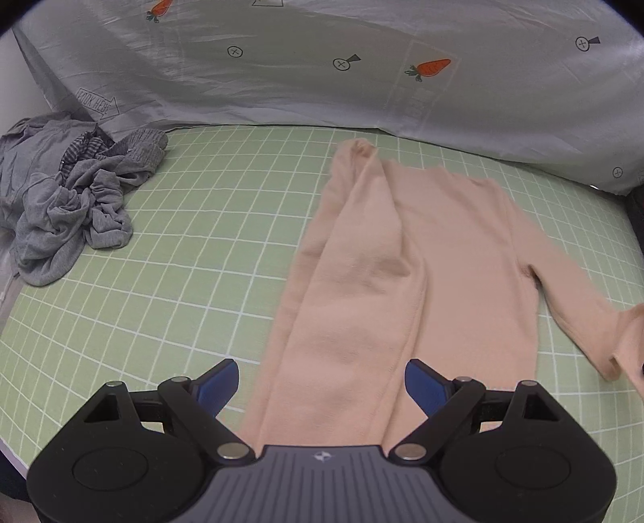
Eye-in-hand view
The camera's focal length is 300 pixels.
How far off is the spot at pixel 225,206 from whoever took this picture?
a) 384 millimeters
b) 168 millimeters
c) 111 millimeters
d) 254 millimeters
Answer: a
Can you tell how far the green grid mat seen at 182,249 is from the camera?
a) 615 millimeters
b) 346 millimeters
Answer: b
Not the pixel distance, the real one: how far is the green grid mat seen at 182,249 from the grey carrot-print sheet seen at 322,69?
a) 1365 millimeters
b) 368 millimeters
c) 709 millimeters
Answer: b
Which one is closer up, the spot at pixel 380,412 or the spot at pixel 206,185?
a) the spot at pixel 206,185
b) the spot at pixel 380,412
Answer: b
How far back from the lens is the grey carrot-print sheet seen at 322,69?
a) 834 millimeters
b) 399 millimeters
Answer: b
